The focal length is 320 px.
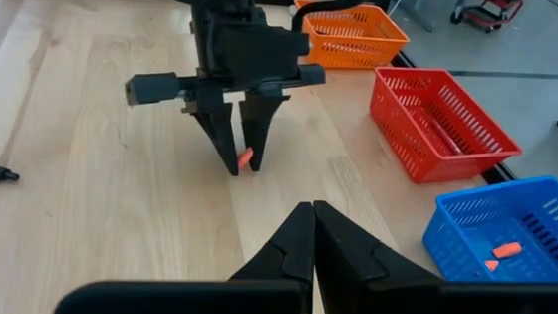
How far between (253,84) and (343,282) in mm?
232

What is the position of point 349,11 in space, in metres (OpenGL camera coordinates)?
(0.115, 0.238, -0.527)

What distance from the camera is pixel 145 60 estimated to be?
41.2cm

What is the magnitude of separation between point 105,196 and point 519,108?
2715 mm

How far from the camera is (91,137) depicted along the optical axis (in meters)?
0.313

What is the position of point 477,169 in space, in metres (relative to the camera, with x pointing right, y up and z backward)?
(0.215, -0.014, -0.345)

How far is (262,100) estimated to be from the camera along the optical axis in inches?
11.55

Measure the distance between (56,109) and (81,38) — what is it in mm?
140

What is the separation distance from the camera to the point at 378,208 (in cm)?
32.1

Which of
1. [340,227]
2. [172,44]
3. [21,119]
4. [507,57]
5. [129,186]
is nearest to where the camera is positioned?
[340,227]

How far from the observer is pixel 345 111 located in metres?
0.419

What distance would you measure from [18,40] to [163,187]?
29.2 cm

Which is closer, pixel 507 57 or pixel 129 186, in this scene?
pixel 129 186

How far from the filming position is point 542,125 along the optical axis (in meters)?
2.141

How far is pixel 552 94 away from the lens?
2.468 metres

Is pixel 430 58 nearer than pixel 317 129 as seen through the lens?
No

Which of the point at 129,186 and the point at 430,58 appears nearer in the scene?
the point at 129,186

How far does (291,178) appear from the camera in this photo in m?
0.326

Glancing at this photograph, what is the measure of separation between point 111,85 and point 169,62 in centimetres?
8.2

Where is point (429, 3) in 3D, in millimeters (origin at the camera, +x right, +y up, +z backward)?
(1543, 1568, -3282)

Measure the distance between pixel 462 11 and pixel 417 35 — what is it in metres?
0.784

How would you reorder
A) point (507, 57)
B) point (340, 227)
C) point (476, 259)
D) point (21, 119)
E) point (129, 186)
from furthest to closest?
point (507, 57), point (21, 119), point (129, 186), point (476, 259), point (340, 227)

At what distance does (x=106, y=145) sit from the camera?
1.018 feet
